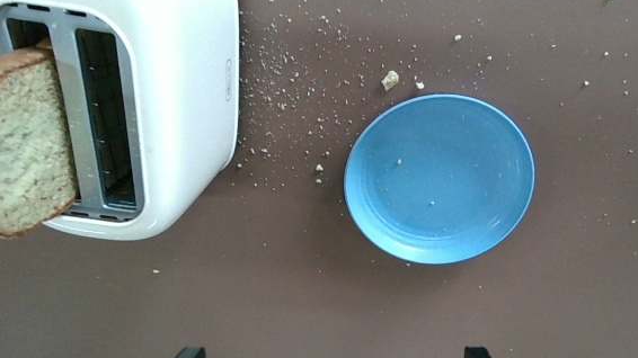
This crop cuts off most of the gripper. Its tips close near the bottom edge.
Does the blue plate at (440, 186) lie on the left-hand or right-hand side of the gripper? Return JSON. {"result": "right"}
To point the jaws dead-on at the bread slice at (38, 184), how much should they move horizontally and vertically in the gripper frame in centimetres? Return JSON. Positive means right and down. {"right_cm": -21, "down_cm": -6}
Along the approach axis only, how far from the fingertips to the blue plate in centimetres? Return JSON. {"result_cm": 32}
how far ahead of the gripper tips is the bread slice along its axis
Use centimetres. Return JSON. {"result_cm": 13}
